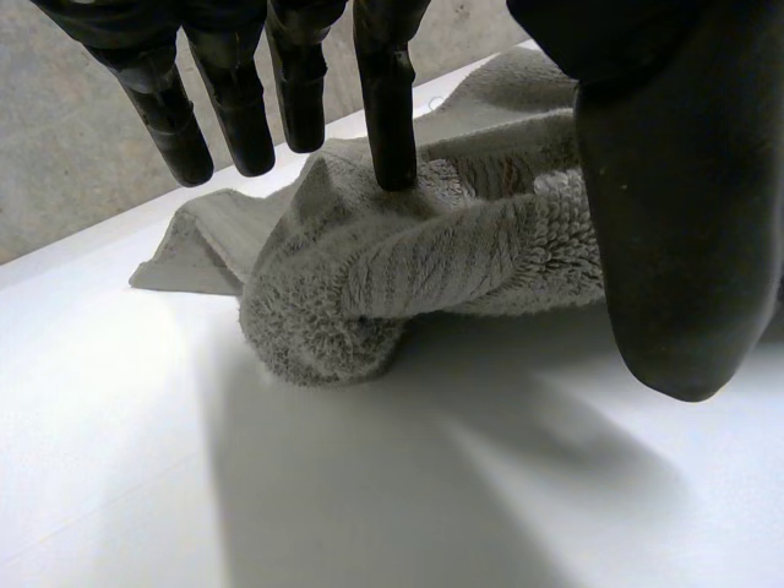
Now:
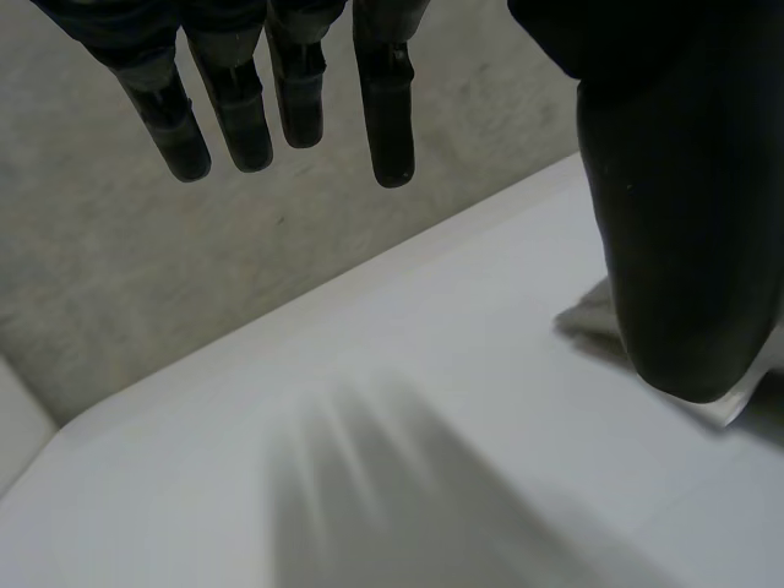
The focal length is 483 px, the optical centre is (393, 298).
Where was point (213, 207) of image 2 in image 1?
[98, 73]
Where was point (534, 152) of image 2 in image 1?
[446, 54]
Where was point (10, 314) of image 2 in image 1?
out of view
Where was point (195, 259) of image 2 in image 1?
[79, 129]
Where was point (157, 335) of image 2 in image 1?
[39, 208]
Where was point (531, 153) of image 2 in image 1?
[443, 55]
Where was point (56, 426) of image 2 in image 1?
out of view
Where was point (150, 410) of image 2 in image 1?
[28, 280]
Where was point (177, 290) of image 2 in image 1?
[60, 162]
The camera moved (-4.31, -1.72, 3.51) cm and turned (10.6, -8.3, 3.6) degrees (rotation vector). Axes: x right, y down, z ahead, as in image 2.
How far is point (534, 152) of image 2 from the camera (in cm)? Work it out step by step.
Same point in image 1: (446, 54)
Lens distortion: small
Without the rotation = (446, 54) rotated by (-10.6, 8.3, -3.6) degrees = (500, 149)
Disparity in x = 500 - 534 = -34 px
Pixels from centre = 500 - 393 = 107 px
Depth = (focal length * move right - pixels from centre * move ahead) / disparity = (483 * (-4.31) - 107 * 3.51) / (-34) = (-2081.73 - 375.57) / (-34) = -2457.3 / (-34) = 72.3 cm
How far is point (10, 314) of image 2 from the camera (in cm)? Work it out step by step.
Same point in image 1: out of view, so can't triangulate
Estimated depth: about 54.6 cm
